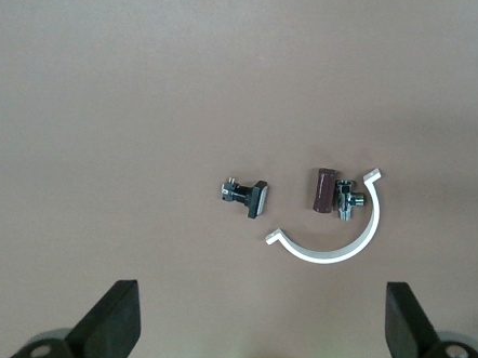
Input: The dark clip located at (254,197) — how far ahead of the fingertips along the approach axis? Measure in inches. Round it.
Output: 17 inches
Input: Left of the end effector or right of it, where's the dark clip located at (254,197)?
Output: Left
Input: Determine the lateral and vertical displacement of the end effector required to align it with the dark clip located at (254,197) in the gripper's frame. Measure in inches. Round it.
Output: 2 inches to the left and 2 inches down
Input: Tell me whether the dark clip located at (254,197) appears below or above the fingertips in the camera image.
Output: Above
